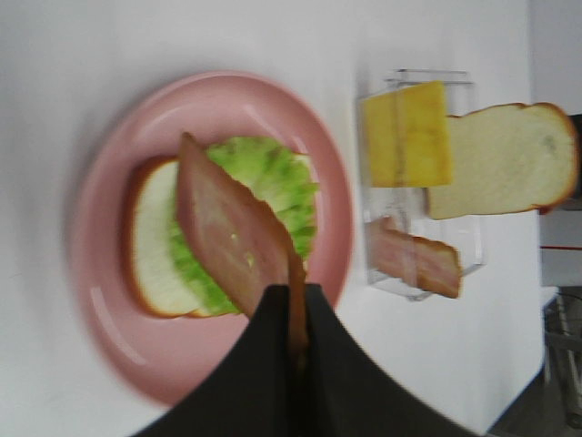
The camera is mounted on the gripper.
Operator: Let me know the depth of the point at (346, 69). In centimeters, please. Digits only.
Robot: 39.8
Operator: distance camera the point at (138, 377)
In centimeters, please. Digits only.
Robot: 25.6
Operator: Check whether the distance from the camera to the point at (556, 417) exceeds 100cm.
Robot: yes
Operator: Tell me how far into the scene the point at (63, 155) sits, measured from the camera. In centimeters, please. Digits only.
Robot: 24.5
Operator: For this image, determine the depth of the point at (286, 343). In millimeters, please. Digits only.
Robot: 90
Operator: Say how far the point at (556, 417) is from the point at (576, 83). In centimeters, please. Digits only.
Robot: 307.1
